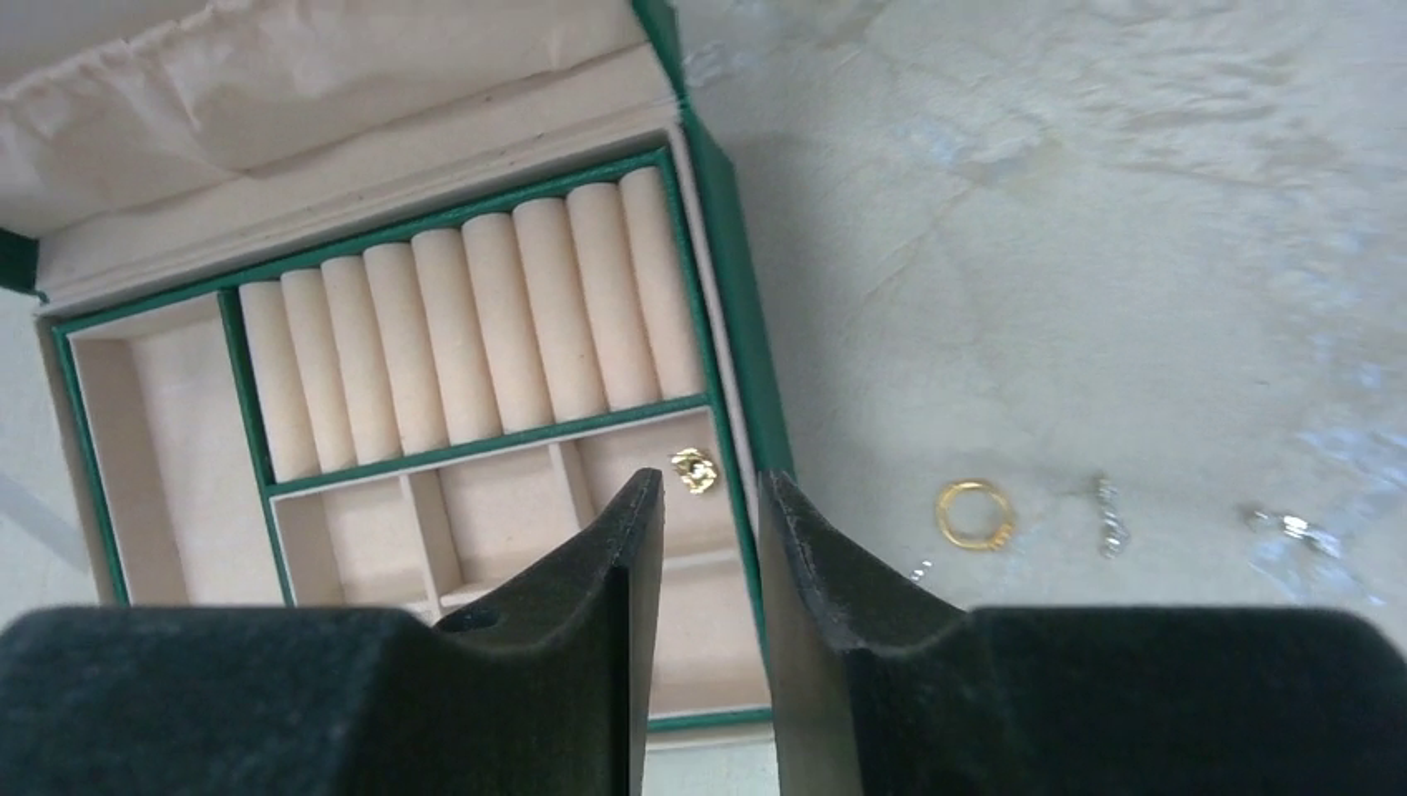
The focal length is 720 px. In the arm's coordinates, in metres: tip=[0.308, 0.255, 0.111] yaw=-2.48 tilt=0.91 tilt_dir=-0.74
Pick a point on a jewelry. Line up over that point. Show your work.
Jewelry: at (989, 543)
Going straight down, the gripper lands at: (743, 466)
Offset right in the image ≈ 0.068 m
Offset up in the image ≈ -0.029 m
Image right, in the arm's axes = (cos(yaw), sin(yaw)) = (cos(-2.48), sin(-2.48)) = (-0.789, -0.614)
Image up, in the arm's axes = (-sin(yaw), cos(yaw)) = (0.614, -0.789)
Move = offset right · image right + offset up · image up = 0.068 · (-0.789, -0.614) + (-0.029) · (0.614, -0.789) = (-0.071, -0.019) m
New position = tip + move = (0.308, 0.255) + (-0.071, -0.019) = (0.237, 0.236) m
Length of the move = √((-0.071)² + (-0.019)²) = 0.073 m
Lined up before the move (within 0.02 m)? 0.073 ≥ 0.02, so no
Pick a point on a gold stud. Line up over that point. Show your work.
Gold stud: at (696, 468)
Going straight down, the gripper lands at: (743, 466)
Offset right in the image ≈ -0.017 m
Offset up in the image ≈ -0.002 m
Image right, in the arm's axes = (cos(yaw), sin(yaw)) = (cos(-2.48), sin(-2.48)) = (-0.789, -0.614)
Image up, in the arm's axes = (-sin(yaw), cos(yaw)) = (0.614, -0.789)
Move = offset right · image right + offset up · image up = -0.017 · (-0.789, -0.614) + (-0.002) · (0.614, -0.789) = (0.012, 0.012) m
New position = tip + move = (0.308, 0.255) + (0.012, 0.012) = (0.320, 0.267) m
Length of the move = √(0.012² + 0.012²) = 0.017 m
Lined up before the move (within 0.02 m)? 0.017 < 0.02, so yes
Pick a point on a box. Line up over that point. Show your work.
Box: at (226, 521)
Going straight down, the gripper lands at: (743, 466)
Offset right in the image ≈ -0.185 m
Offset up in the image ≈ -0.023 m
Image right, in the arm's axes = (cos(yaw), sin(yaw)) = (cos(-2.48), sin(-2.48)) = (-0.789, -0.614)
Image up, in the arm's axes = (-sin(yaw), cos(yaw)) = (0.614, -0.789)
Move = offset right · image right + offset up · image up = -0.185 · (-0.789, -0.614) + (-0.023) · (0.614, -0.789) = (0.132, 0.132) m
New position = tip + move = (0.308, 0.255) + (0.132, 0.132) = (0.440, 0.387) m
Length of the move = √(0.132² + 0.132²) = 0.187 m
Lined up before the move (within 0.02 m)? 0.187 ≥ 0.02, so no
